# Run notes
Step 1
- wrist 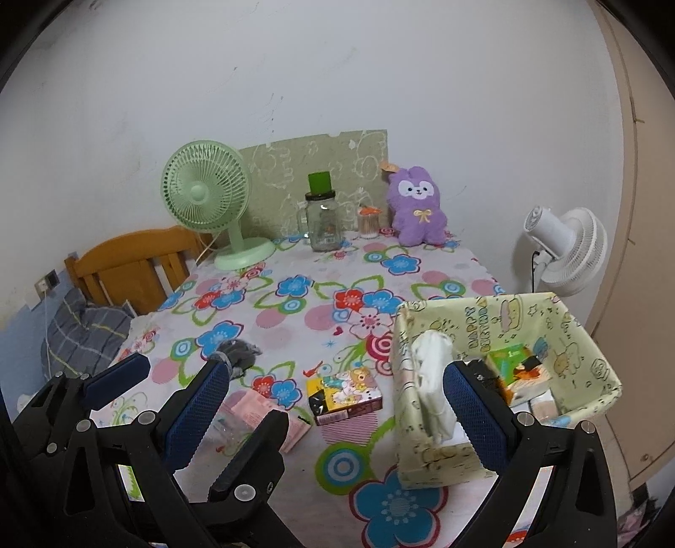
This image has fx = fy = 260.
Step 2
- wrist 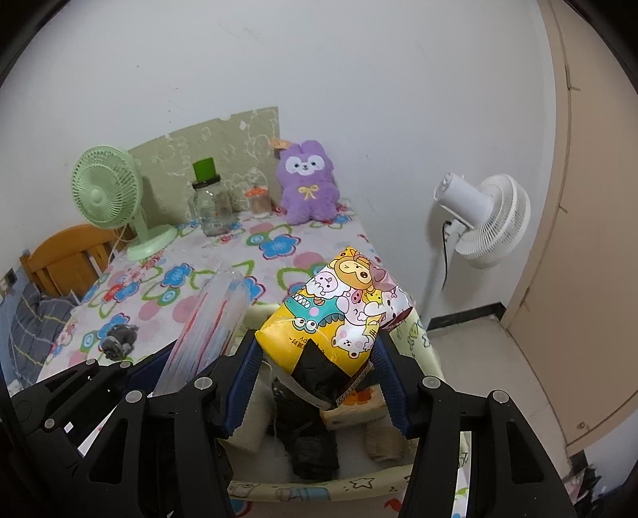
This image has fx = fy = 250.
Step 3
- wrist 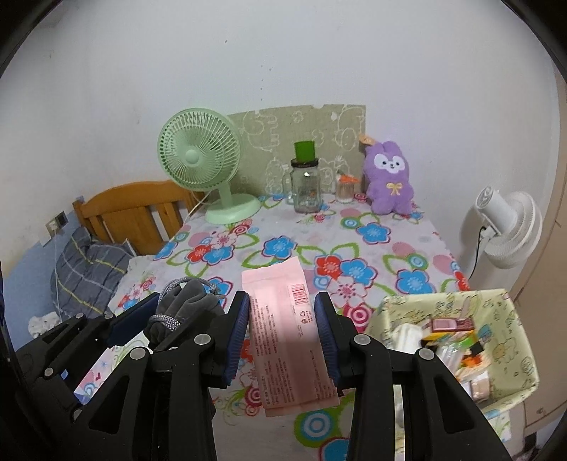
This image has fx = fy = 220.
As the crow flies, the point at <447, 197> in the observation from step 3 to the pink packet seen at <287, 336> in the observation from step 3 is 79.5 cm.
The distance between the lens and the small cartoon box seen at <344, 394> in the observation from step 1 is 25.1 cm.
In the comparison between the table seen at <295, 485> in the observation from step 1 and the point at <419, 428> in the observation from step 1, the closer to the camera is the point at <419, 428> in the observation from step 1.
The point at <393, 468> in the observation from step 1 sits 19.4 cm from the camera.
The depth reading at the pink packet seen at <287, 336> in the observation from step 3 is 10.9 cm.
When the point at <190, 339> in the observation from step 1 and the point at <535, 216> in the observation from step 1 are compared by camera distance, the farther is the point at <535, 216> in the observation from step 1.
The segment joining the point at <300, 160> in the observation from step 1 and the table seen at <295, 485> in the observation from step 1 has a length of 69.8 cm.
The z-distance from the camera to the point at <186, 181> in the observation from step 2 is 60.3 cm.
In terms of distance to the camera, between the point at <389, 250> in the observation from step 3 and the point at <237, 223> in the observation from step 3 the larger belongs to the point at <237, 223> in the observation from step 3.
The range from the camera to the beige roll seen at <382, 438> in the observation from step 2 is 17.0 cm.
